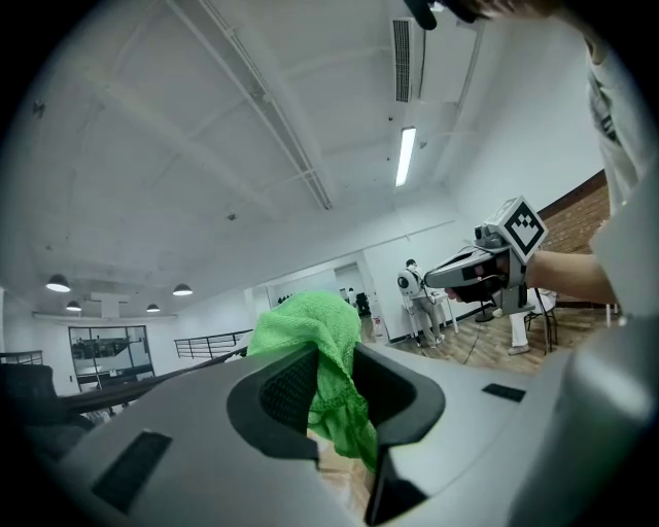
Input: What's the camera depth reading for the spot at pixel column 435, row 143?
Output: 2.02 meters
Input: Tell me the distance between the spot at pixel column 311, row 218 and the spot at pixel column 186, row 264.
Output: 4.52 meters
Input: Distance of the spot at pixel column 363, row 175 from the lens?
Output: 3.01 meters
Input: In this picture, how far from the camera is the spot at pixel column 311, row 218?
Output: 3.80 meters
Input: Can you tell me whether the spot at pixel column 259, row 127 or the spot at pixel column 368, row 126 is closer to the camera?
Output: the spot at pixel column 259, row 127
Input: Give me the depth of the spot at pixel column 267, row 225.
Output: 4.03 meters
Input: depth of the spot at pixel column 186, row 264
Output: 4.14 meters
